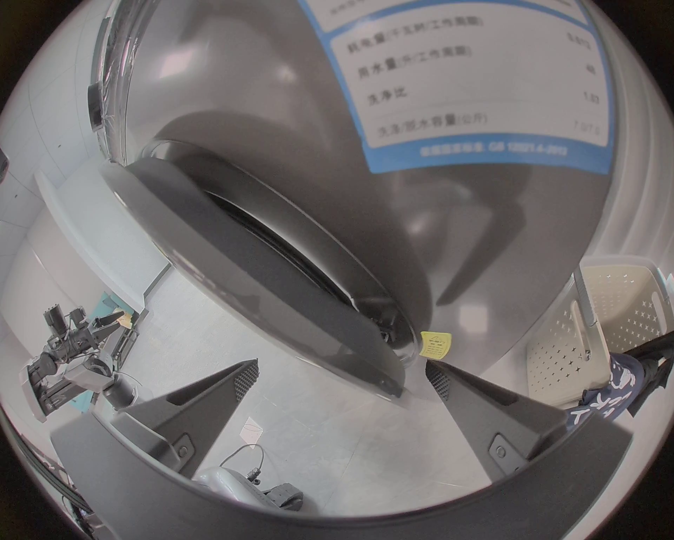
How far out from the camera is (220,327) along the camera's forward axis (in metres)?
1.002

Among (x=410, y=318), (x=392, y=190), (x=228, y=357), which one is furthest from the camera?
(x=228, y=357)

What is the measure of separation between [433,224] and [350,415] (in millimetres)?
631

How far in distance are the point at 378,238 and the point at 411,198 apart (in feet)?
0.060

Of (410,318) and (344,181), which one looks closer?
(344,181)

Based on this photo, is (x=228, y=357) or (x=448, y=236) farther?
(x=228, y=357)

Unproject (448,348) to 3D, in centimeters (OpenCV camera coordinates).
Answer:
(7.4, 5.3, 10.5)

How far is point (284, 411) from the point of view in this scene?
546 mm

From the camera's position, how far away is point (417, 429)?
381mm

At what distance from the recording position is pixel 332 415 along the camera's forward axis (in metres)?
0.492

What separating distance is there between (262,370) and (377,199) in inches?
33.98

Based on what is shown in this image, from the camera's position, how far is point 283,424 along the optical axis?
0.510 metres

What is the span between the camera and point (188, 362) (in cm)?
89.1

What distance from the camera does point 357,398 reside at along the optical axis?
507 millimetres

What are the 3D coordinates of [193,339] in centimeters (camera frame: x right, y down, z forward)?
(-101.0, 48.8, 103.2)

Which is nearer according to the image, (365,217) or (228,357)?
(365,217)

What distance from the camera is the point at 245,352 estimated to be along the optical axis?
79.8 centimetres

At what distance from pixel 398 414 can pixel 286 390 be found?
0.411 metres

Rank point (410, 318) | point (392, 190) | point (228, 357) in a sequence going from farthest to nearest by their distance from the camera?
point (228, 357) → point (410, 318) → point (392, 190)

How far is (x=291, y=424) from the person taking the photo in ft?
1.651

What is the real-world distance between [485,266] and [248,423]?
0.871 metres

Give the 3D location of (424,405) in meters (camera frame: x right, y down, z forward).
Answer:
(0.251, 0.389, 0.420)
